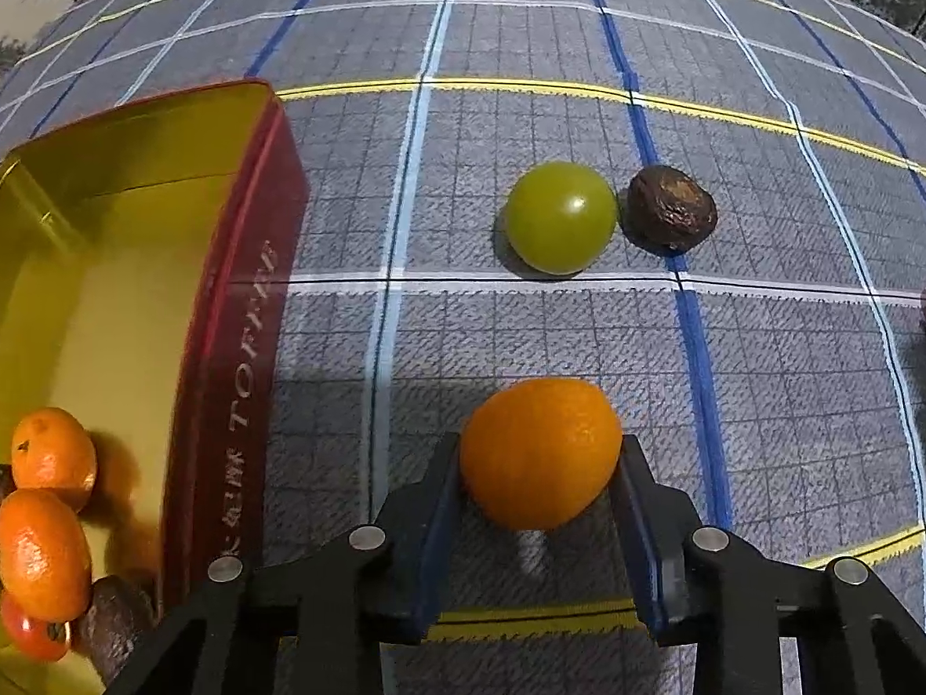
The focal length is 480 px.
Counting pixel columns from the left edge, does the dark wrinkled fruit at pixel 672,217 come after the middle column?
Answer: yes
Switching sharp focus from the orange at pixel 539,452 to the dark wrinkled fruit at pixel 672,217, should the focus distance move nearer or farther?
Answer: farther
